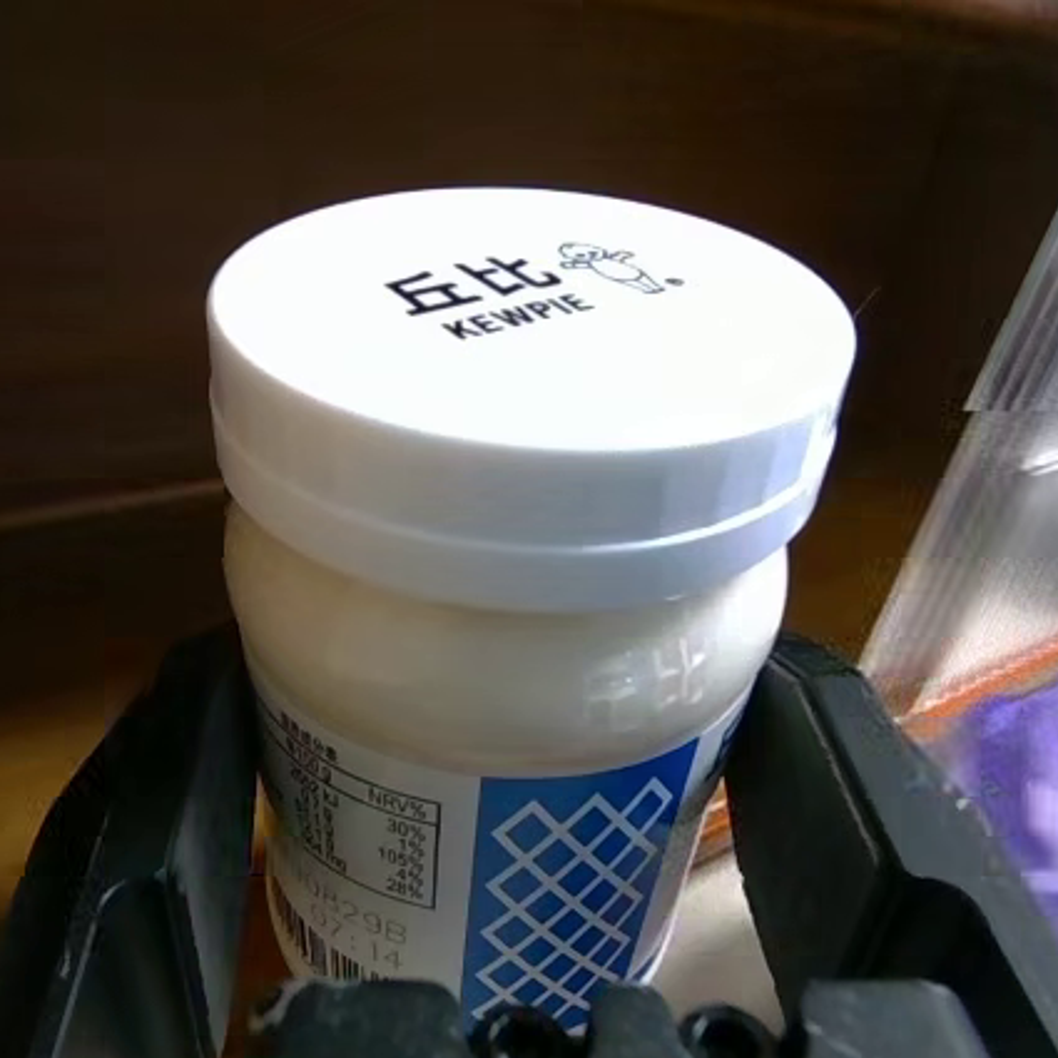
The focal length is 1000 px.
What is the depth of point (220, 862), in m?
0.087
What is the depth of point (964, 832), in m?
0.070
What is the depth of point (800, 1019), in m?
0.062
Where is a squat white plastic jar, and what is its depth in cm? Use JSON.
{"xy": [526, 424], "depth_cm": 6.1}
